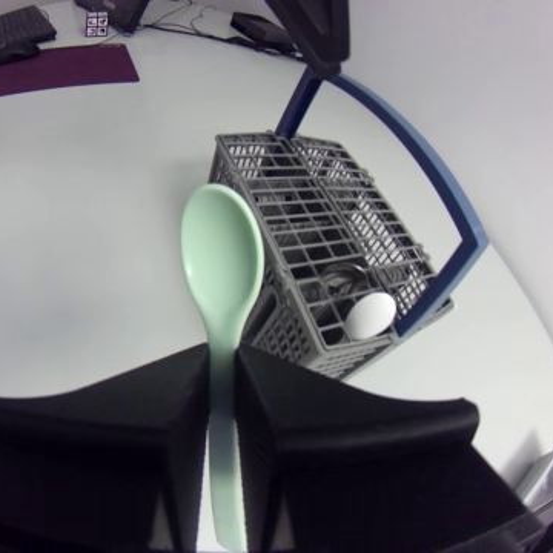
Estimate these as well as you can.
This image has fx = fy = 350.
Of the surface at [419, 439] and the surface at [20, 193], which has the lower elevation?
The surface at [20, 193].
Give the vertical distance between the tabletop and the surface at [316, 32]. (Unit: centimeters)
26.5 cm.
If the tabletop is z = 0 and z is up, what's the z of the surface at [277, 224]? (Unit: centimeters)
11.6 cm.
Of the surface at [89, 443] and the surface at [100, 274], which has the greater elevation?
The surface at [89, 443].
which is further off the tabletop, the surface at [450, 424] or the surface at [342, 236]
The surface at [450, 424].
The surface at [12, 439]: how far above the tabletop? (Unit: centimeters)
23.5 cm.
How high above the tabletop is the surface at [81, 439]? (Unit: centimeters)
24.0 cm.
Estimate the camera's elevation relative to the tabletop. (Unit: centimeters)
28.8 cm.
